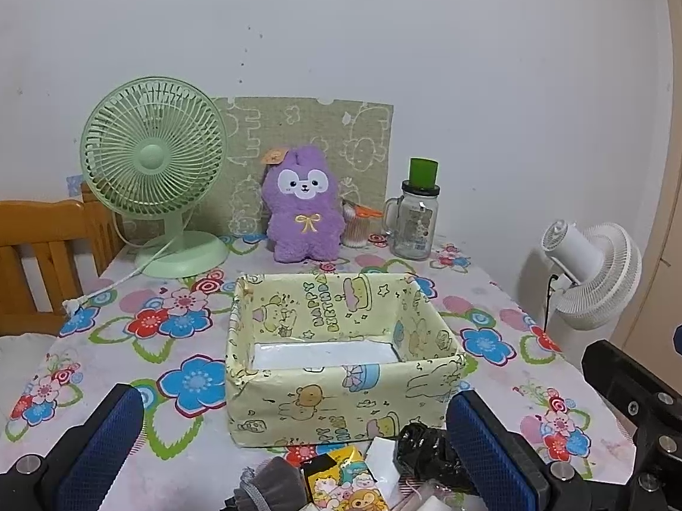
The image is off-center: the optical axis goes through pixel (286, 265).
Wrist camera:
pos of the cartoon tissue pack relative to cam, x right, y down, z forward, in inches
(1.5, 5.9, 9.4)
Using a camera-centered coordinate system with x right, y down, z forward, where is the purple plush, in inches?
(0.8, -5.1, 24.4)
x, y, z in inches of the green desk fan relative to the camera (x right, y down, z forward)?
(-7.4, -6.0, 18.1)
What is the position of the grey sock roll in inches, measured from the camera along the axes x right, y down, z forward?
(-0.7, 5.9, 9.0)
